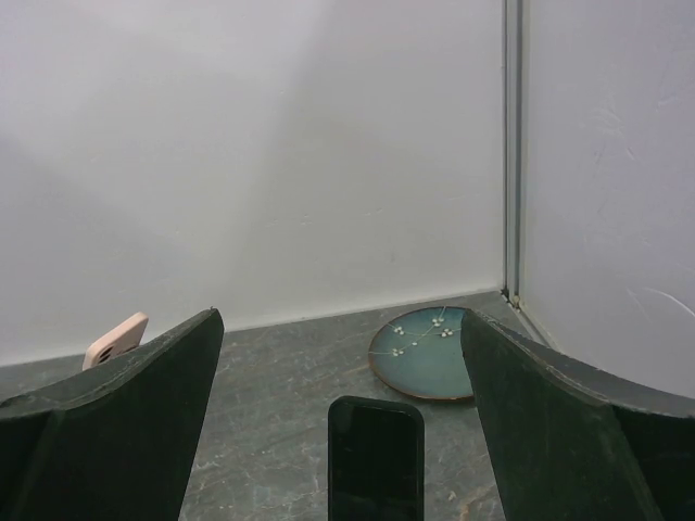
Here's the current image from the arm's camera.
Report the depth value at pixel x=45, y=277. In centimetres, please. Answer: about 77.2 cm
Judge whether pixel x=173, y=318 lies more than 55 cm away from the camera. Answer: yes
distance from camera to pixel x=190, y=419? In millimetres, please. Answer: about 120 mm
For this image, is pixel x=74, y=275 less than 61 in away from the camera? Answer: yes
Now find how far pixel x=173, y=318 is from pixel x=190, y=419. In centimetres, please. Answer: about 75.5 cm
